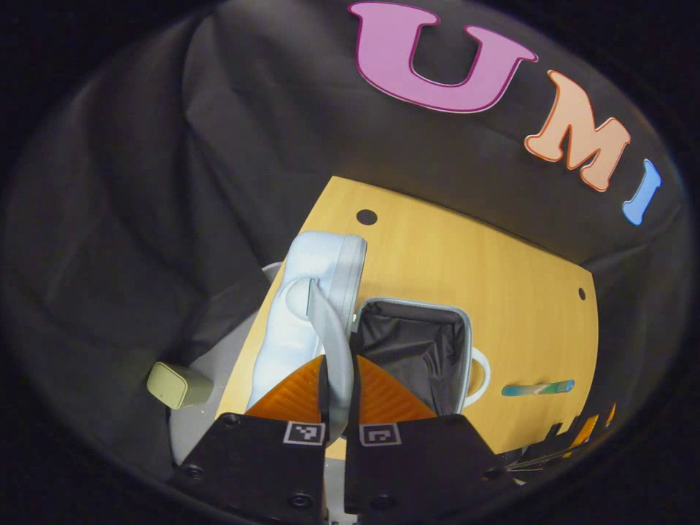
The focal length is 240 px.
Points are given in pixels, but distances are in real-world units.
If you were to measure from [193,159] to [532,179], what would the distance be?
882mm

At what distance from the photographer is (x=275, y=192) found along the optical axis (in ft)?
2.495

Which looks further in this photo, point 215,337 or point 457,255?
point 215,337

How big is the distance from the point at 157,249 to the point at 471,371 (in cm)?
89.4

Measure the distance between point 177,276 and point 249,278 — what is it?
0.405 m

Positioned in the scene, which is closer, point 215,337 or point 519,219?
point 519,219

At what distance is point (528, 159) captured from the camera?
0.347 meters

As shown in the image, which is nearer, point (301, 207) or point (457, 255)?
point (457, 255)

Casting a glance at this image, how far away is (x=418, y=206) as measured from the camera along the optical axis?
2.066ft

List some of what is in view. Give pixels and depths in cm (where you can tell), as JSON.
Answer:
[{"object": "olive block", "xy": [179, 384], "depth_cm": 61.2}, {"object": "bottle", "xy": [536, 389]}]

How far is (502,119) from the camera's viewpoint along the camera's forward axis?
11.52 inches

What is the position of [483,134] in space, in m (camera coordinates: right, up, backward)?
(0.274, 0.296, -0.349)

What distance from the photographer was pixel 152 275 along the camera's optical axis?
514 mm

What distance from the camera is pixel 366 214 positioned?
603mm

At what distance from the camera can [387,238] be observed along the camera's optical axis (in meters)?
0.567

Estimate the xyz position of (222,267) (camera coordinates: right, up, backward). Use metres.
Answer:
(-0.523, -0.024, -0.858)

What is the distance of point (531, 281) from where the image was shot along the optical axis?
52.8 centimetres

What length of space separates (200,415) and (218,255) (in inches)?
37.32
